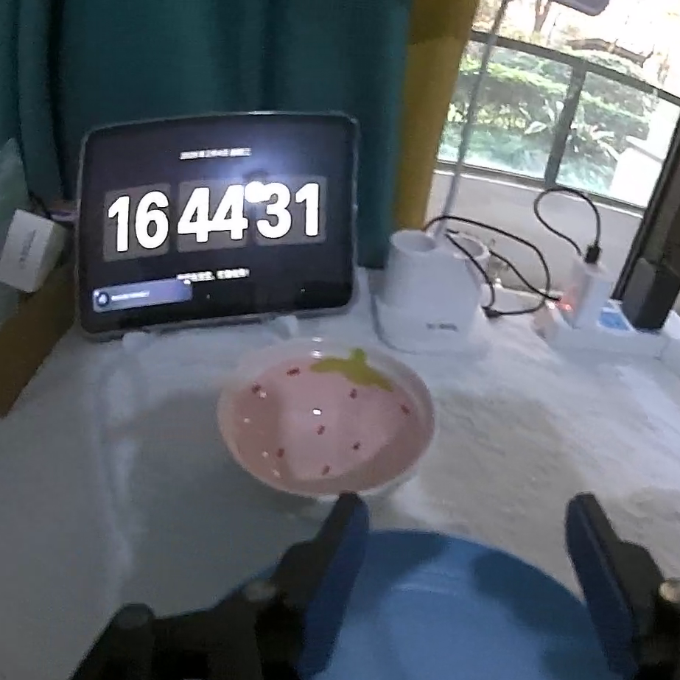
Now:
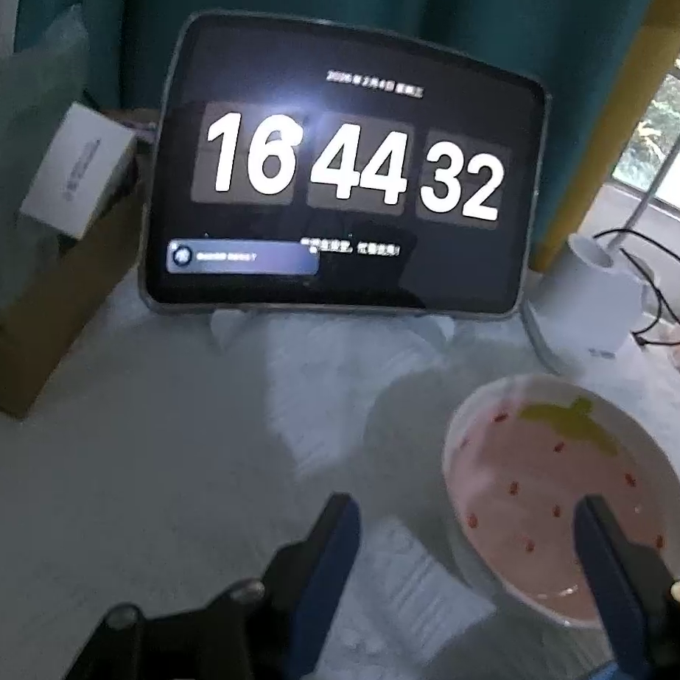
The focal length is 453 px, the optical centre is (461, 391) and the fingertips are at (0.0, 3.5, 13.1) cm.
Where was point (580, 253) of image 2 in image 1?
[400, 245]
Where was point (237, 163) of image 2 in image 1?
[129, 231]
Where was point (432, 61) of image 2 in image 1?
[253, 125]
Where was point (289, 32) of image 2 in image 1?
[152, 131]
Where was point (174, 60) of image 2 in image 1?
[81, 165]
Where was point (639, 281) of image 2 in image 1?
[459, 257]
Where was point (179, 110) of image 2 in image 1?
[88, 200]
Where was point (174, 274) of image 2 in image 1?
[99, 312]
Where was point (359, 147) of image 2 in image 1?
[209, 203]
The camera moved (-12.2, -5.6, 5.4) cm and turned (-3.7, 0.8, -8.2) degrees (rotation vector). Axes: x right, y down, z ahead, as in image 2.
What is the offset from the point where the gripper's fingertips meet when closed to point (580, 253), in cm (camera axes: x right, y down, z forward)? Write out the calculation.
In image 1: (400, 245)
Lens distortion: small
With the camera's turn undone = (400, 245) rotated by (3.7, -0.8, 8.2) degrees = (416, 204)
Parallax in x = 416 - 580 = -164 px
Pixels from centre = 416 - 461 = -45 px
Depth = (focal length * move right - pixels from centre * move ahead) / parallax = (453 * (-12.2) - (-45) * 5.4) / (-164) = (-5526.6 - (-243)) / (-164) = -5283.6 / (-164) = 32.2 cm
Right of the camera ~ 9.0 cm
Down from the camera ~ -10.5 cm
Offset = (right, down, depth) - fingertips = (9.0, -10.5, 32.2) - (0.0, 3.5, 13.1) = (9.0, -14.0, 19.1) cm
Between the fingers? no
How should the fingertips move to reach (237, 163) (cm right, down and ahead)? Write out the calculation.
In image 1: (129, 231)
Lens distortion: too large to triangulate
Depth ~ 20.2 cm
Right of the camera ~ -12.2 cm
Down from the camera ~ -12.4 cm
Offset = (right, down, depth) - fingertips = (-12.2, -12.4, 20.2) - (0.0, 3.5, 13.1) = (-12.2, -15.9, 7.1) cm
Between the fingers? no
